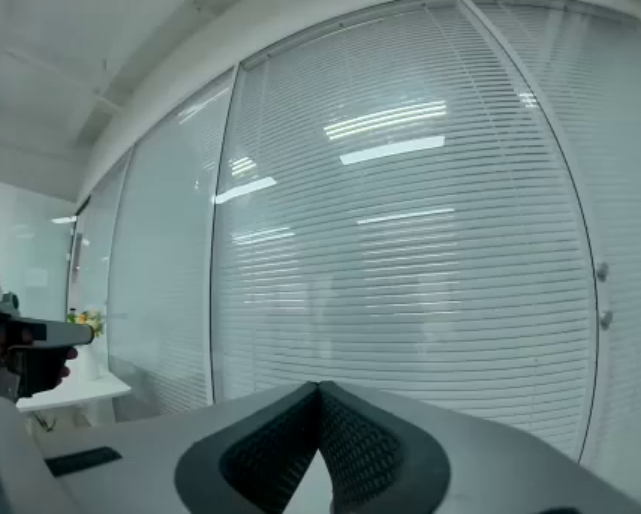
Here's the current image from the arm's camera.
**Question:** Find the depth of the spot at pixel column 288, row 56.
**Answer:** 746 millimetres.

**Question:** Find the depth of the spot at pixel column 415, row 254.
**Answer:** 449 millimetres.

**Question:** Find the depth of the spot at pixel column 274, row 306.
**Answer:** 576 millimetres.

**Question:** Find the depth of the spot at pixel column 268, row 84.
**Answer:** 749 millimetres.

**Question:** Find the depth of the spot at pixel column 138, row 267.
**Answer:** 909 millimetres.

